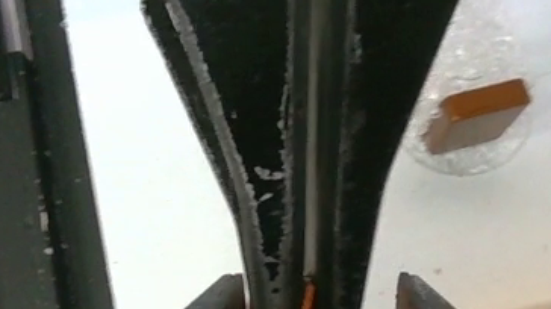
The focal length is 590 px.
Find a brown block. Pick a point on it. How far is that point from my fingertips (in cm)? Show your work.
Where the fingertips would meet: at (319, 285), depth ≈ 14.9 cm
Brown block: at (474, 117), depth ≈ 39.9 cm
Ahead = object depth - fingertip depth = 39.9 - 14.9 = 25.0 cm
Right of the fingertips ≈ 10.2 cm
Down from the fingertips ≈ -8.5 cm
Distance = √(ahead² + right² + down²) = √(25.0² + 10.2² + (-8.5)²) = 28.3 cm
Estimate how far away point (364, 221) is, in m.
0.087
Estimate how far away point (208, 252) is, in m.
0.461
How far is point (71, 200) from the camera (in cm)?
47.6
